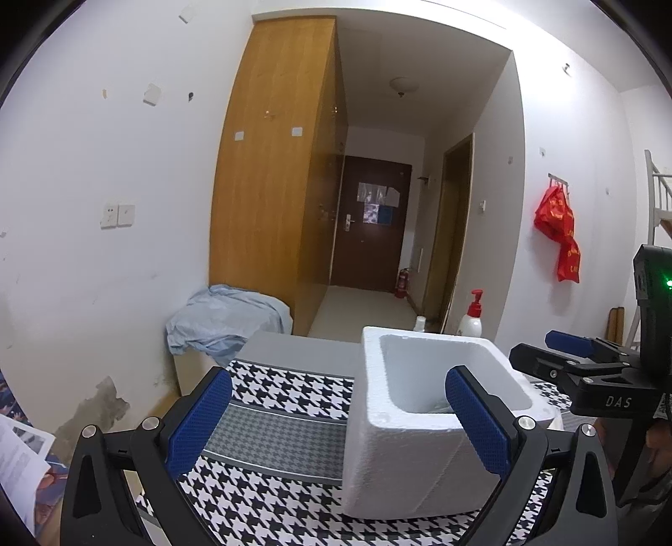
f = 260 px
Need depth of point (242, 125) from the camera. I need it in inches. 49.9 in, roughly.
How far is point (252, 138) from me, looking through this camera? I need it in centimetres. Roughly 129.0 cm from the viewpoint.
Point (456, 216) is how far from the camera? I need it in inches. That's 101.0 in.
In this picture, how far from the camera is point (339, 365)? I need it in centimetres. Its depth is about 53.0 cm.
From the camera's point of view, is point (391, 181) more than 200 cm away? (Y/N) Y
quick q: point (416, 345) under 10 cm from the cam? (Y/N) N
